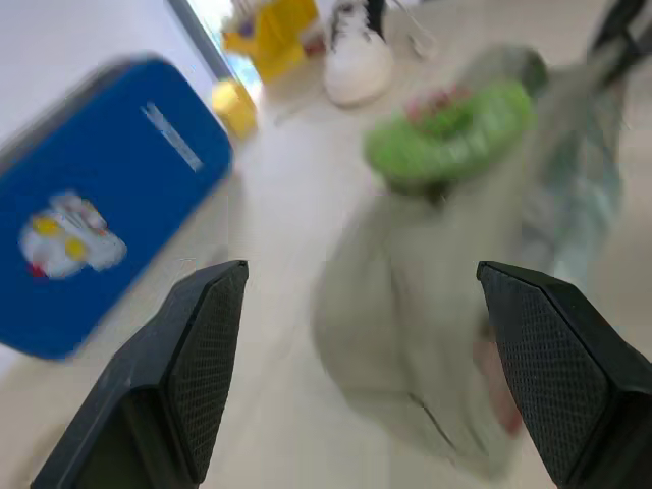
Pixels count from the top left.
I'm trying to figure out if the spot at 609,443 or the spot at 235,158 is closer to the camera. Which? I'd say the spot at 609,443.
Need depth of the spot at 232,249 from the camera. Looks like 47.2 centimetres.
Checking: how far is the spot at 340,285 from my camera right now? Looks like 17.9 centimetres.
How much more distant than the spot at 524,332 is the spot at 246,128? 57.7 centimetres more distance.
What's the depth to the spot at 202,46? That's 93.9 centimetres.
